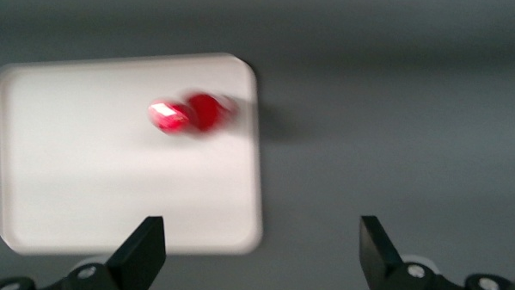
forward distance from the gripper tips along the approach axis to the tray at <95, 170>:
31 cm
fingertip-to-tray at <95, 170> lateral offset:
25 cm to the left
